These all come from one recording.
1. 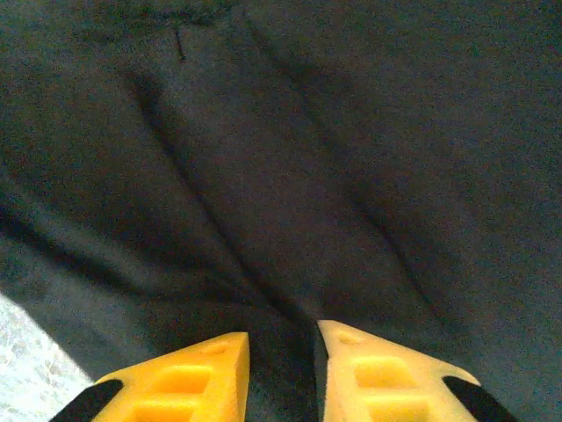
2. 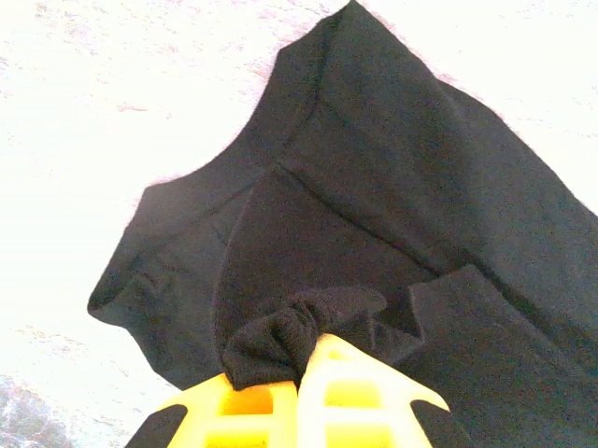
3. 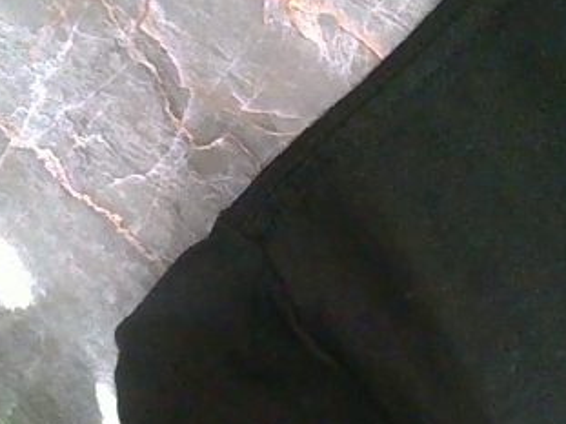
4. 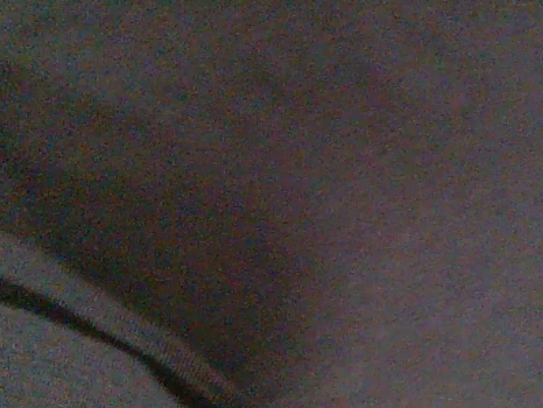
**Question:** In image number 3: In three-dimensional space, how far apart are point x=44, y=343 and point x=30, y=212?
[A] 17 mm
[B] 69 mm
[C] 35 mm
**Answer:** C

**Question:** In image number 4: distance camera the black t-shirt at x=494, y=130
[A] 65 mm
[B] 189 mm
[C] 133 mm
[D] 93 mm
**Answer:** C

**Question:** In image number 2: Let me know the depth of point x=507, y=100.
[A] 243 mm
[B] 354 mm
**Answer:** A

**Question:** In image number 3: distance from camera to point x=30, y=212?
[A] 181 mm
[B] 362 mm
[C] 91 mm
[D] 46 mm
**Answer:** A

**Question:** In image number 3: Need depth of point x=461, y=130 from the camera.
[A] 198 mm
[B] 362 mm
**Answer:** A

